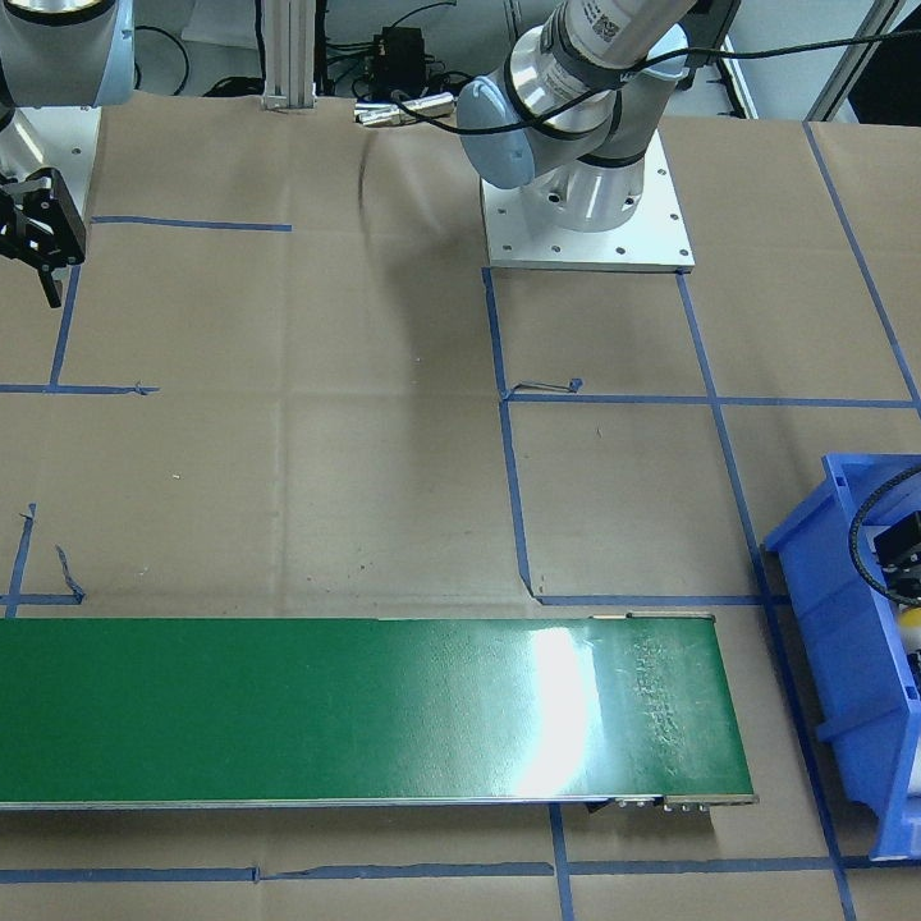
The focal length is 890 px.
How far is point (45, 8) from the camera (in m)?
0.876
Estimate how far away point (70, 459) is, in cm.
91.9
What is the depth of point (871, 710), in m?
0.737
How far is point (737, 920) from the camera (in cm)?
73.8
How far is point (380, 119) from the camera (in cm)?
117.3
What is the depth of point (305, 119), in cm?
117.1
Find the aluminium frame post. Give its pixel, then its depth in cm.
(291, 26), 109.0 cm
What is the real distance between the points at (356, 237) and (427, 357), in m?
0.198
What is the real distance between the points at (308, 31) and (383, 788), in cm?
88.6
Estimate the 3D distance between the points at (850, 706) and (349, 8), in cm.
221.4
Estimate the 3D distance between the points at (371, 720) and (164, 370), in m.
0.458
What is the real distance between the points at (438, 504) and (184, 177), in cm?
55.2
